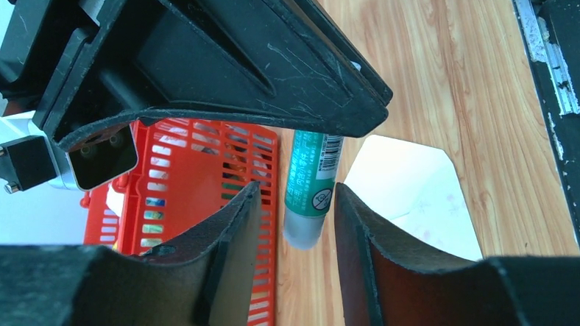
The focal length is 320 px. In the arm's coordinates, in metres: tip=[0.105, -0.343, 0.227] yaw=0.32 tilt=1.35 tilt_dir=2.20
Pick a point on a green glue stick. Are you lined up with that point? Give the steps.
Green glue stick: at (316, 147)
Where the gripper would land if it went straight down: (492, 219)
Offset right in the picture ≈ 0.035 m (as if seen from straight overhead; perspective puts the point's pixel left of the landing spot)
Offset up in the picture ≈ 0.008 m
Picture right, in the arm's axes = (cos(yaw), sin(yaw)) = (cos(0.32), sin(0.32)) = (0.949, 0.315)
Picture up, in the arm's axes = (-sin(yaw), cos(yaw)) = (-0.315, 0.949)
Move = offset right × picture right + offset up × picture up = 0.035 × (0.949, 0.315) + 0.008 × (-0.315, 0.949) = (0.031, 0.019) m
Target = tip + move = (0.105, -0.343) + (0.031, 0.019) = (0.136, -0.324) m
Length of the move = √(0.031² + 0.019²) = 0.036 m
Lined up (within 0.02 m)? 0.036 ≥ 0.02, so no
